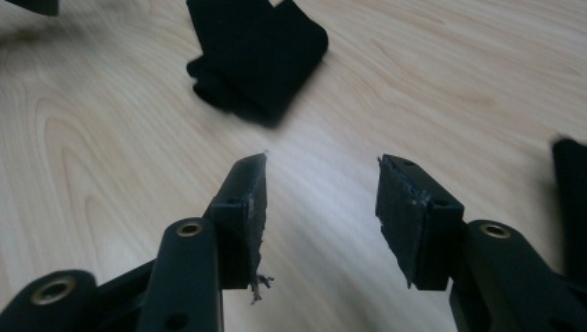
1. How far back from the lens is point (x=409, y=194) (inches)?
3.2 inches.
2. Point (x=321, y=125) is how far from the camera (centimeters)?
19.0 centimeters or so.
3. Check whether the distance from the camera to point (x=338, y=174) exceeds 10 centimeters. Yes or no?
Yes.
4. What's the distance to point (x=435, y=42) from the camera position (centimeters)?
Its depth is about 22.9 centimeters.
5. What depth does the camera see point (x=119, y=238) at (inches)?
Estimated at 6.2 inches.
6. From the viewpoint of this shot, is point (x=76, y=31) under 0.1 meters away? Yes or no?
No.
